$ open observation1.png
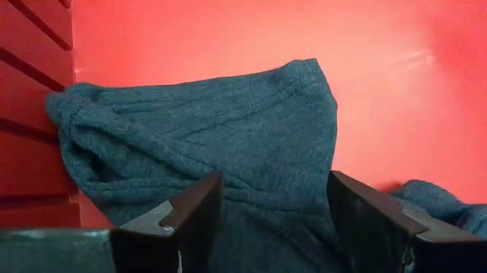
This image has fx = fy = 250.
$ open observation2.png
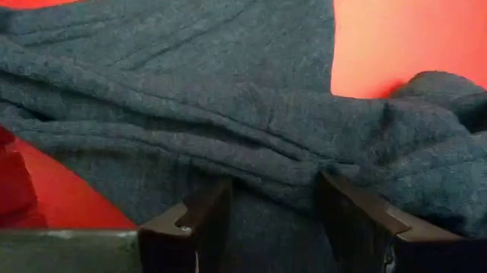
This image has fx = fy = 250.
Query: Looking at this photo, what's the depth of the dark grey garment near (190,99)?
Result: 114 mm
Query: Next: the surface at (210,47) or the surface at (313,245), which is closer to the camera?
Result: The surface at (313,245)
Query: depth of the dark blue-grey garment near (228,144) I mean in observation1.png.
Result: 152 mm
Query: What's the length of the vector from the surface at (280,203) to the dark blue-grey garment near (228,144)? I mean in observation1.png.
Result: 47 mm
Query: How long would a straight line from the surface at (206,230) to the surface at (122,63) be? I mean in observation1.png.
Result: 141 mm
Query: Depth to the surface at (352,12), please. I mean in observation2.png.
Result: 142 mm
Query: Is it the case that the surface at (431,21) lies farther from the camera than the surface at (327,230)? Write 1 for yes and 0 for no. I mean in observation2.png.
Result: 1
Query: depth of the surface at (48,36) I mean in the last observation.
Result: 126 mm
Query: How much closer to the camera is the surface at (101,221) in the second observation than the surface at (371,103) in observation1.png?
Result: 55 mm
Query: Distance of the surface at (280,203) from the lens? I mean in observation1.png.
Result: 140 mm
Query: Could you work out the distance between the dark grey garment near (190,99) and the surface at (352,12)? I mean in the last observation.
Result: 107 mm
